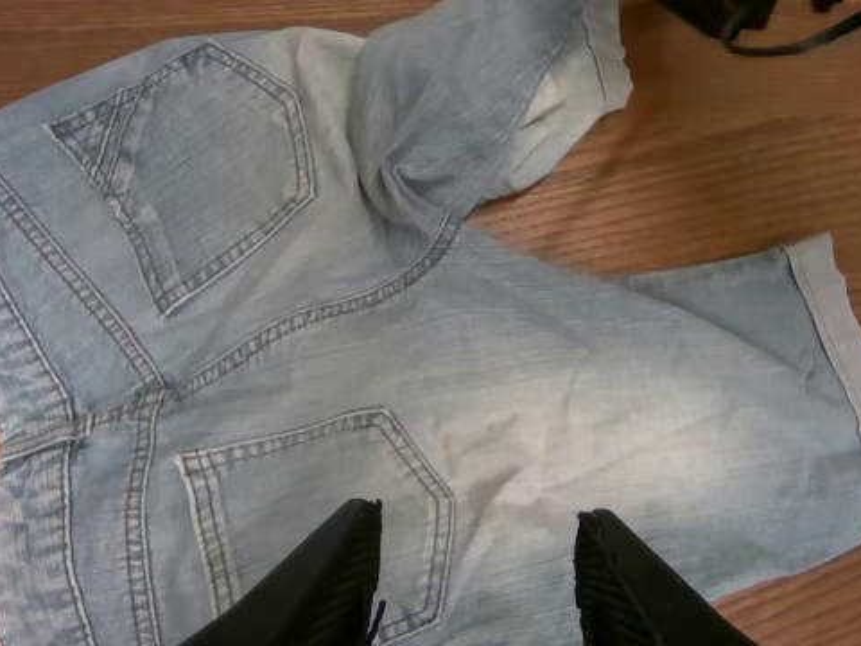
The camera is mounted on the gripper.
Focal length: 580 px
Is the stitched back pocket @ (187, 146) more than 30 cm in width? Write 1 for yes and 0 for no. 0
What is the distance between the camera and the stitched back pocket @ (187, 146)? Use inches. 13.8 in
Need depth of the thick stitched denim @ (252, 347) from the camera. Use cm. 33.6 cm
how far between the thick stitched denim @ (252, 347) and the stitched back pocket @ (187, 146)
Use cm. 12.9 cm
